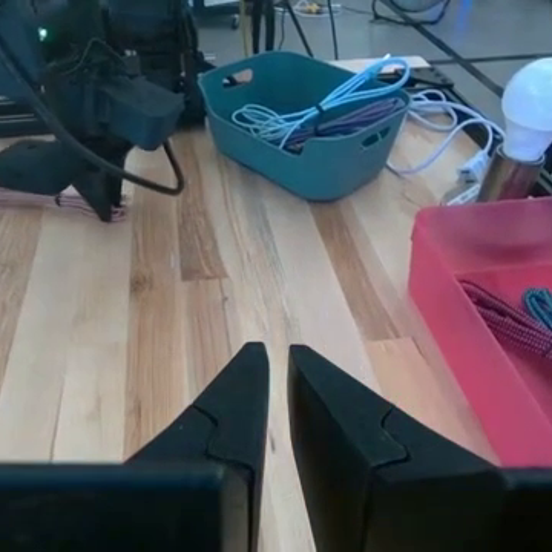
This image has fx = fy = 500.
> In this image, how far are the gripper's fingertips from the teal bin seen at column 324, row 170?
15 in
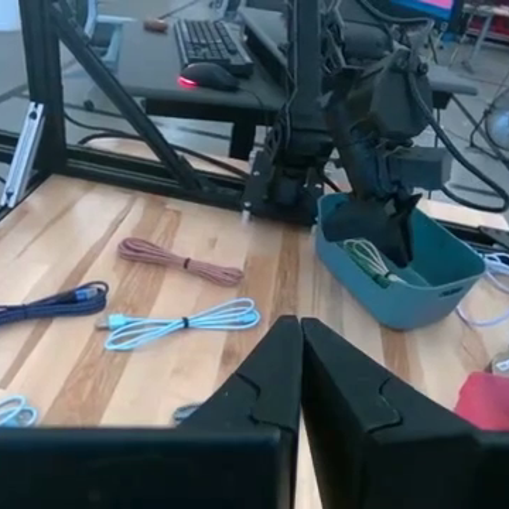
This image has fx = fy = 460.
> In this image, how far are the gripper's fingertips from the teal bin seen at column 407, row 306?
17 in
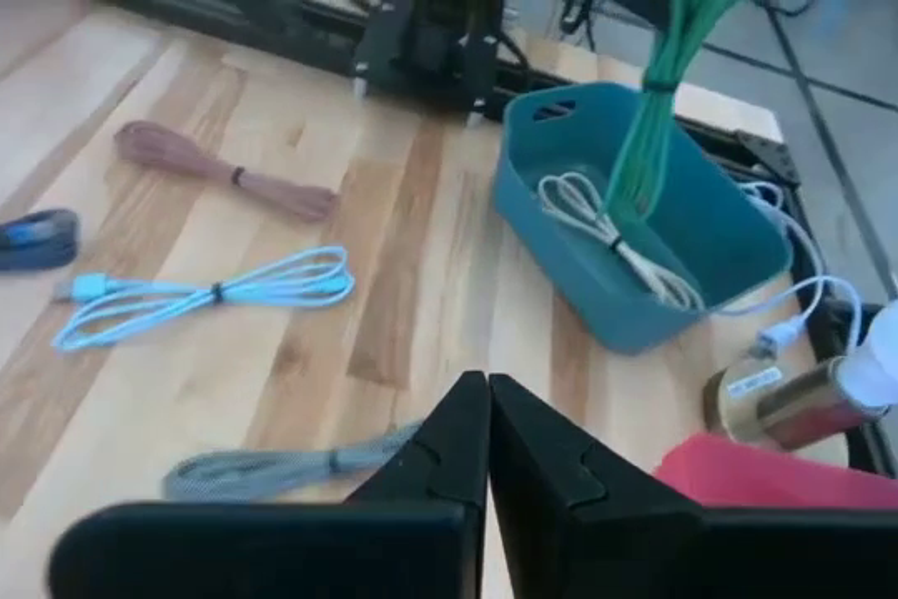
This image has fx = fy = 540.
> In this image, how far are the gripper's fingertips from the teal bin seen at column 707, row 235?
15 in
